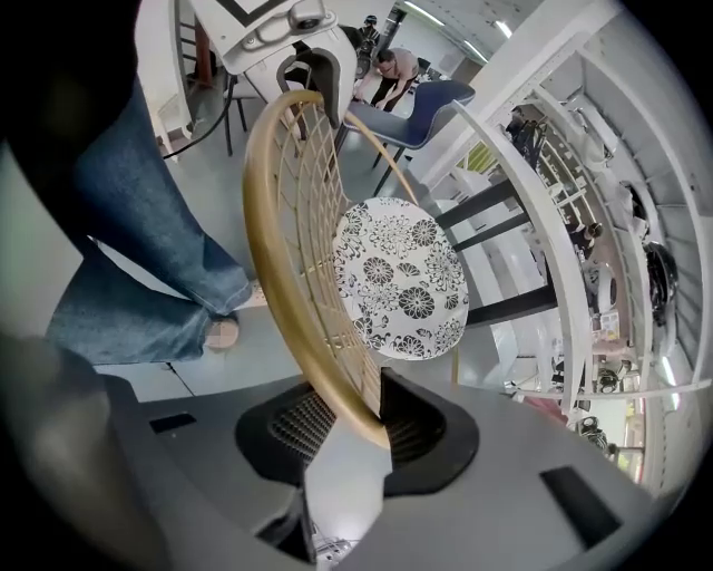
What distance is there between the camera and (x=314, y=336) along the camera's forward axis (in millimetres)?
70

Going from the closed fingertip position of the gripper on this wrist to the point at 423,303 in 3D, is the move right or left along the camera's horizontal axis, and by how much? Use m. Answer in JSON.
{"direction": "right", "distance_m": 0.169}

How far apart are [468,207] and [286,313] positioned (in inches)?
23.38

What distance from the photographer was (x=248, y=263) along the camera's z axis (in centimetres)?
74.8

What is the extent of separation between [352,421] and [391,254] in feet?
1.27

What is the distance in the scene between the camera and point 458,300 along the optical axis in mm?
423

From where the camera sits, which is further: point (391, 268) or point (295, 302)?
point (391, 268)

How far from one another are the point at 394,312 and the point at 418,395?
1.007 ft

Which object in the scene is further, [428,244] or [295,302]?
[428,244]

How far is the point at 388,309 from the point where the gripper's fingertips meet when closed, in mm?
270

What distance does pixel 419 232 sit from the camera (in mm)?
448

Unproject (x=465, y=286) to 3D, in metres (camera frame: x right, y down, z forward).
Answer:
(0.315, 0.004, 0.445)

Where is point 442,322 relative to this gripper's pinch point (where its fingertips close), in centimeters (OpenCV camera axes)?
(21.5, 4.0, 27.5)

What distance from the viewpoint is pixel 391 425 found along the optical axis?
7.7 cm

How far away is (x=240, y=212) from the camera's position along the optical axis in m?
0.77

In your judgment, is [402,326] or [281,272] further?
[402,326]

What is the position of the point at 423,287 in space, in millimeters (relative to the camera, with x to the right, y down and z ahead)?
(170, 6, 416)

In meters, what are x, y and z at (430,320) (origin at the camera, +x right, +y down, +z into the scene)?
(0.173, 0.085, 0.378)

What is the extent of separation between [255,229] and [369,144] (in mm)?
1818

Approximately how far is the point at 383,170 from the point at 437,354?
4.895 feet

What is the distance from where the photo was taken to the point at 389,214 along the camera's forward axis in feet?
1.36

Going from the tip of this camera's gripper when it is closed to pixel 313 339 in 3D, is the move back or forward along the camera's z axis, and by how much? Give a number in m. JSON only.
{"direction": "back", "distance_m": 0.037}

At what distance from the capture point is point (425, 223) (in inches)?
17.74

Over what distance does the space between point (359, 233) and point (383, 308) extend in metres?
0.18

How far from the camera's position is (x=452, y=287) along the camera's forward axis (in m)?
0.44
